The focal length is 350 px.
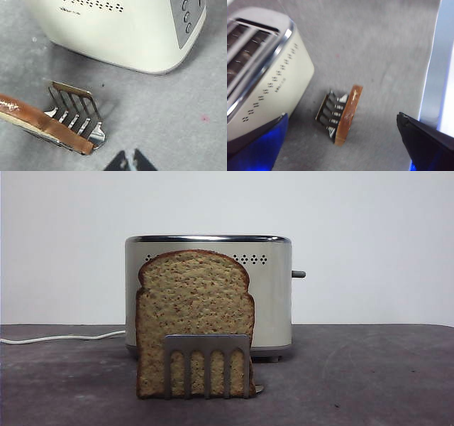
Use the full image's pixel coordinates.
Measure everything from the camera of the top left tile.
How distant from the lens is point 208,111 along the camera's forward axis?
1.474 ft

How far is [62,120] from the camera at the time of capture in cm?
50.4

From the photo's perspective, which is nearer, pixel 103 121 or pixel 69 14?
pixel 69 14

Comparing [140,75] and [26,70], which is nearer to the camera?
[140,75]

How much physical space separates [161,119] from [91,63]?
0.504 feet

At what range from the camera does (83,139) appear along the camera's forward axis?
43.9 centimetres

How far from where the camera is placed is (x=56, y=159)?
475 mm

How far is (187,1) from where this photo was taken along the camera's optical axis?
0.42 metres

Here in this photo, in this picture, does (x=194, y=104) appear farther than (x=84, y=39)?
No

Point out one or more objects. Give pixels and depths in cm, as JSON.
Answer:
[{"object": "bread", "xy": [27, 113], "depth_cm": 35.4}]

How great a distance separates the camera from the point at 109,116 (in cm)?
48.8

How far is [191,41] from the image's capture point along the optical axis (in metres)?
0.48

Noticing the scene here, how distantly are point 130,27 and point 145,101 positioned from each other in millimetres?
122

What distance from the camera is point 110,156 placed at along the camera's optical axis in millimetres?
455

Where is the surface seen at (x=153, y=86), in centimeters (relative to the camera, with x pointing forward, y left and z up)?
(49.3, -5.8, -0.1)

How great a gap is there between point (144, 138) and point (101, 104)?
3.34 inches

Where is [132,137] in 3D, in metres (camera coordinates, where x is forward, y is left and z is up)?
(0.461, -0.025, -0.069)
